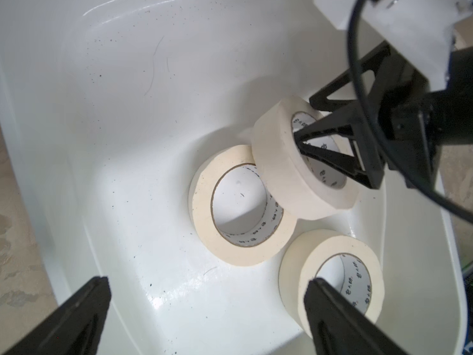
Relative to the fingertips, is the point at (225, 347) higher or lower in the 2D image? In the 2D image, the point at (225, 347) appears lower than the fingertips.
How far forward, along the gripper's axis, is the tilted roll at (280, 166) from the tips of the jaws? 11 cm ahead.
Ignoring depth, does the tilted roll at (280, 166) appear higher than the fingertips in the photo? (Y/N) Y.
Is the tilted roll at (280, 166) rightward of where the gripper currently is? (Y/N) Y
